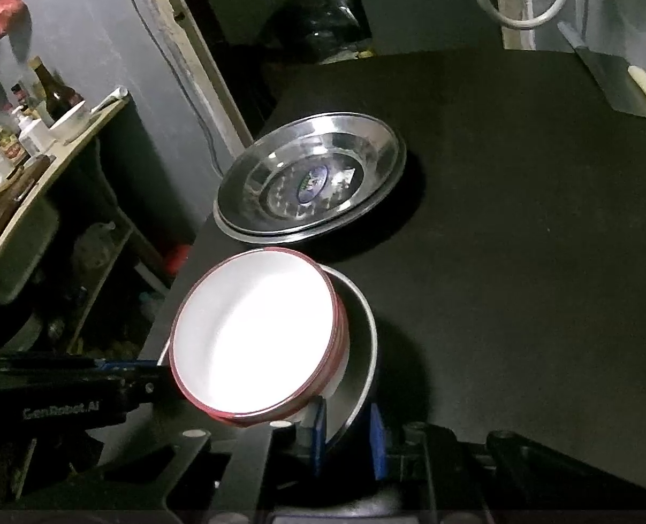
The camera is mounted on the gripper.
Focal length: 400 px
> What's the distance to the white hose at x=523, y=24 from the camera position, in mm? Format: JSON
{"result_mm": 520}
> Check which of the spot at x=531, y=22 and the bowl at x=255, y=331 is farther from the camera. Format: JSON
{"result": "spot at x=531, y=22"}
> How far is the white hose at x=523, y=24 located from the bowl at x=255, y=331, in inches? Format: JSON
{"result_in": 26.2}
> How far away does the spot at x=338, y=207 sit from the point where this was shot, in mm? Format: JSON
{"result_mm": 285}
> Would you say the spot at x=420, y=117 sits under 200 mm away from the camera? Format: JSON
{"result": false}
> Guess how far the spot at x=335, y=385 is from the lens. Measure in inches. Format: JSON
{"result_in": 6.0}
